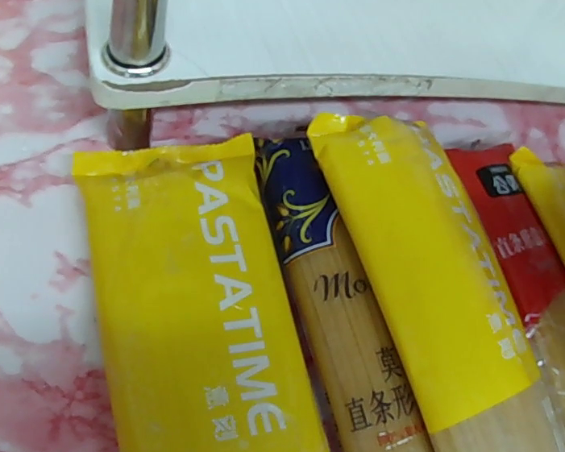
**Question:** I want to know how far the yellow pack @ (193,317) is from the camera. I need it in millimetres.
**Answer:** ~219 mm.

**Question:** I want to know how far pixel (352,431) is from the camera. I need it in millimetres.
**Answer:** ~216 mm.

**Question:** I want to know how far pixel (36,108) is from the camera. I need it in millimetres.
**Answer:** ~278 mm.

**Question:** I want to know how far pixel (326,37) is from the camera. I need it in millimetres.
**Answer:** ~267 mm.

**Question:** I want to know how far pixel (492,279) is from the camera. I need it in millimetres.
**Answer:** ~244 mm.

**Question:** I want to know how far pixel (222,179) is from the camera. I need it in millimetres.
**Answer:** ~254 mm.

